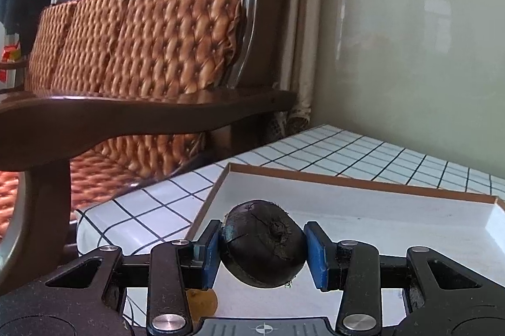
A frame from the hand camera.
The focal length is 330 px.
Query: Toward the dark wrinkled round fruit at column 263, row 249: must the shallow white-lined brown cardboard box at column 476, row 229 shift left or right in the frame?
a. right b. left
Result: b. left
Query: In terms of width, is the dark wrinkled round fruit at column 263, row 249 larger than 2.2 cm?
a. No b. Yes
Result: b. Yes
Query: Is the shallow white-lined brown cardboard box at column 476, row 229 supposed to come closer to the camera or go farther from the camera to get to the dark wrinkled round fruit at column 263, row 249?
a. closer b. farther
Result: a. closer
